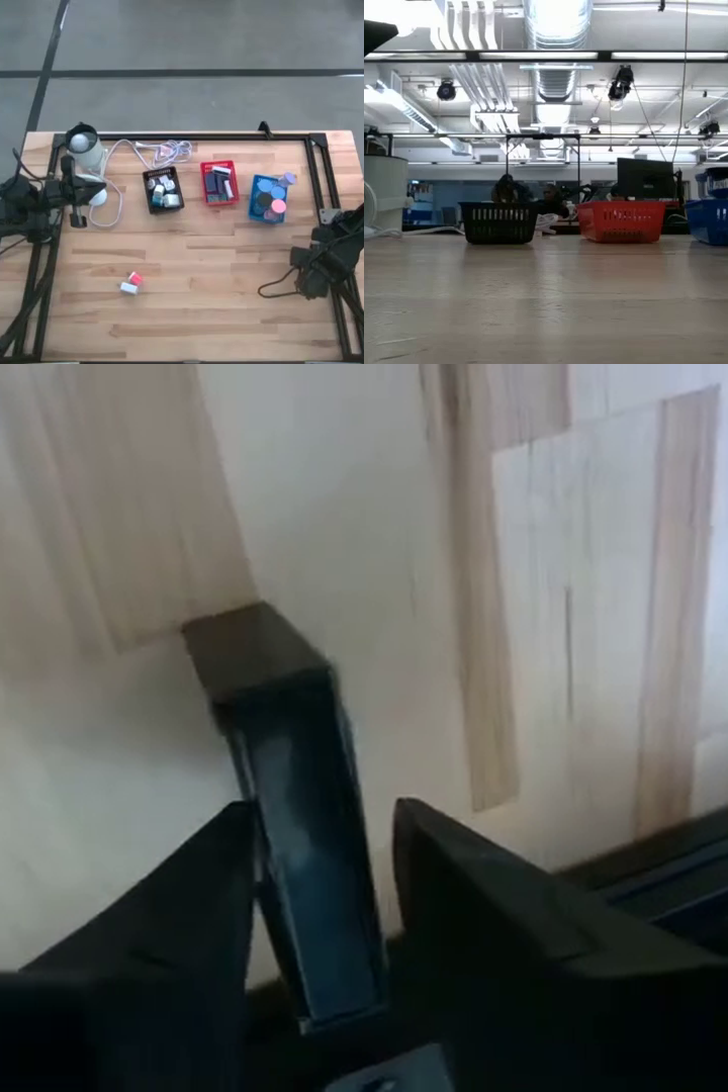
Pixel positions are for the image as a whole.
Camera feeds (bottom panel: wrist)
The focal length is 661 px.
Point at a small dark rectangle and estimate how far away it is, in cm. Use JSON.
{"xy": [288, 801], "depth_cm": 9.4}
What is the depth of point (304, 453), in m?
0.099
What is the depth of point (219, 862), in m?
0.081
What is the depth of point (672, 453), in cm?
11.1
